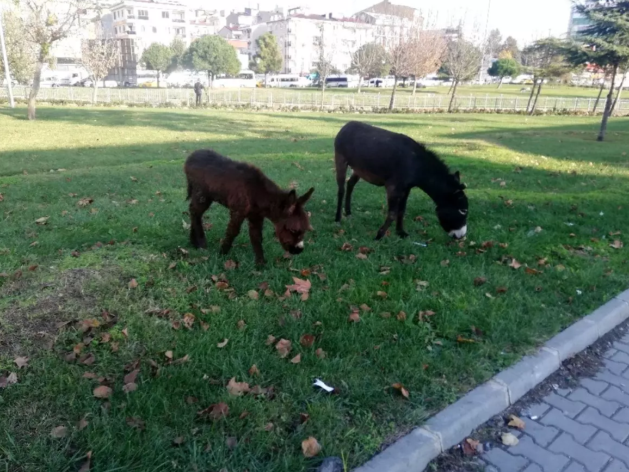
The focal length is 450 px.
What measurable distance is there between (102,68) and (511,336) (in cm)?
4082

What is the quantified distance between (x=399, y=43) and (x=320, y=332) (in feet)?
138

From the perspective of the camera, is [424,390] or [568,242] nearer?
[424,390]

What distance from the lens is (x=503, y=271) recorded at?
5.59 meters

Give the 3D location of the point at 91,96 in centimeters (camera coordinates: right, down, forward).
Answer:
(-1962, -1228, 3926)

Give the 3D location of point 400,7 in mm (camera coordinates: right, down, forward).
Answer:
(12865, -34082, 66063)

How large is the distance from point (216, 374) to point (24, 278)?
279 centimetres

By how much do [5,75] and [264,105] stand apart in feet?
66.0

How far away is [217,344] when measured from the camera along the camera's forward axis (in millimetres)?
3844

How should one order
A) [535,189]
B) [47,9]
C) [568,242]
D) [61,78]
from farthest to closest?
[61,78] > [47,9] > [535,189] > [568,242]

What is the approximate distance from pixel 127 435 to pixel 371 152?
17.0 ft

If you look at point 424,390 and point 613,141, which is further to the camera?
point 613,141

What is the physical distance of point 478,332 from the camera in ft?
14.0

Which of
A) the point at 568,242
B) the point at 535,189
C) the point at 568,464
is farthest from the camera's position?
the point at 535,189

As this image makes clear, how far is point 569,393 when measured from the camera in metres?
3.71

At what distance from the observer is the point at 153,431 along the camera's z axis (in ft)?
9.45

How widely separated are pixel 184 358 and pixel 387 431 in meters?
1.69

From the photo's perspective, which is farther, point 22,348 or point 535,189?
point 535,189

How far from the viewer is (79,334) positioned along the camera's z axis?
12.8ft

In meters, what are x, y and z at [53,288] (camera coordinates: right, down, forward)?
(-2.64, 0.53, 4.53)

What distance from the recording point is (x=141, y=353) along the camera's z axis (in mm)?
3735

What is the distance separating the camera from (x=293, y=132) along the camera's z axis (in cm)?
2141

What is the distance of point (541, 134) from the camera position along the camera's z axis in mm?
21476
